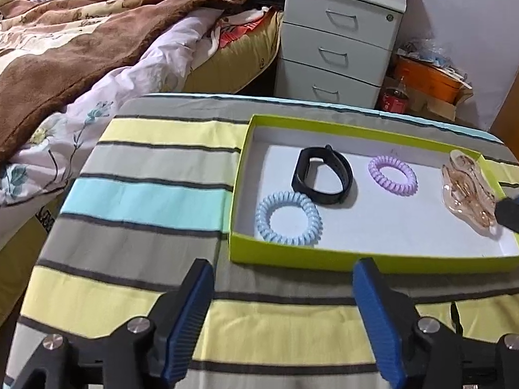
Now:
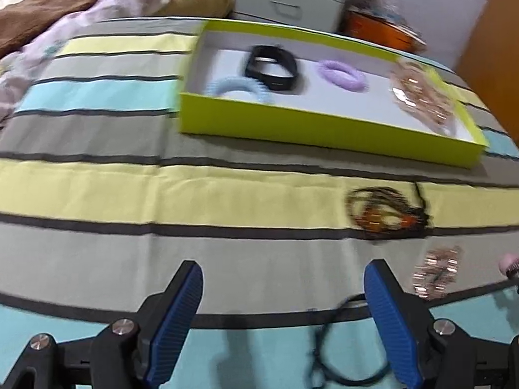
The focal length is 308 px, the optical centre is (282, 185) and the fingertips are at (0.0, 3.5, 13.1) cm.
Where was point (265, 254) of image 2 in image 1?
out of view
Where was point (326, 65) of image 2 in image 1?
[378, 162]
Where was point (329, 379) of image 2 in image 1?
out of view
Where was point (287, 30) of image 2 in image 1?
[337, 125]
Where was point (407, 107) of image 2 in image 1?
[455, 210]
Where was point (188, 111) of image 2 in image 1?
[240, 247]
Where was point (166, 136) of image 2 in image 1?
[218, 265]
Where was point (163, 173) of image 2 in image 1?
[216, 308]
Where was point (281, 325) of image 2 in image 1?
out of view
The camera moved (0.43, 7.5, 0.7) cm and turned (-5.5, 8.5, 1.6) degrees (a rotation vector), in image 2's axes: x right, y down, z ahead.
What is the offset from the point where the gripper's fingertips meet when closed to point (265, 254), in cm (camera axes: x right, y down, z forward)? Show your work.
Match in image 1: out of view, so can't triangulate
Estimated depth: about 16.8 cm
Right of the camera = (x - centre x) * depth / focal length = (265 - 282) * 16.8 / 308 = -0.9 cm
Down from the camera = (y - centre y) * depth / focal length = (254 - 185) * 16.8 / 308 = 3.8 cm
From the fingertips = (right, down, depth) - fingertips = (-0.9, 3.8, 16.8) - (0.0, 3.5, 13.1) = (-0.9, 0.3, 3.7) cm
Between the fingers? no
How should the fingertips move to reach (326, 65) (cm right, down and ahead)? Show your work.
Match in image 1: (378, 162)
Lens distortion: too large to triangulate
Estimated depth: about 31.7 cm
Right of the camera: about 4.9 cm
Down from the camera: about -13.1 cm
From the fingertips = (right, down, depth) - fingertips = (4.9, -13.1, 31.7) - (0.0, 3.5, 13.1) = (4.9, -16.6, 18.6) cm
Between the fingers? no
